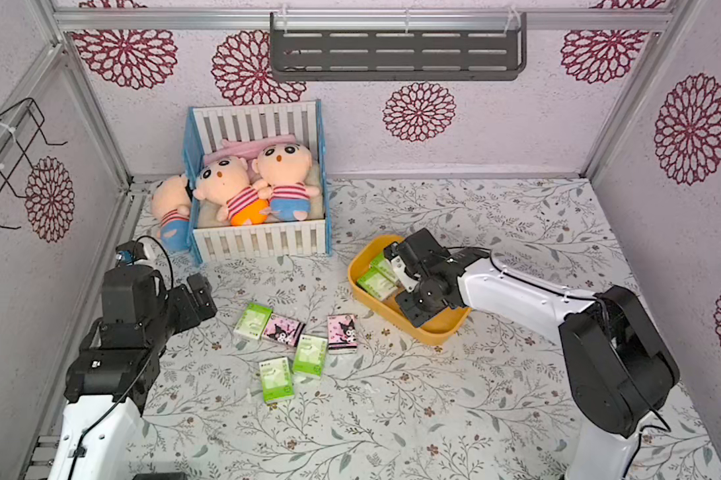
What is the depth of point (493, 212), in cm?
117.7
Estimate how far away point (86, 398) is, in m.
0.51
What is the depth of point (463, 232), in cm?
114.0
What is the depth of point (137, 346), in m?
0.58
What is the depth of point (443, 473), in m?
0.81
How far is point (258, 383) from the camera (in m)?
0.89
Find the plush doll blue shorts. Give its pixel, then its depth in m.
(283, 170), 1.049 m
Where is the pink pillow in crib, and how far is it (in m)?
(246, 148), 1.152 m
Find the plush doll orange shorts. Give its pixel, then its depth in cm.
(228, 185), 103.7 cm
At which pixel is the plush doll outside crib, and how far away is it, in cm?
(170, 195), 108.6 cm
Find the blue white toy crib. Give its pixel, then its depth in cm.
(255, 172), 107.0 cm
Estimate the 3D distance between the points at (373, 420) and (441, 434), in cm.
11.9
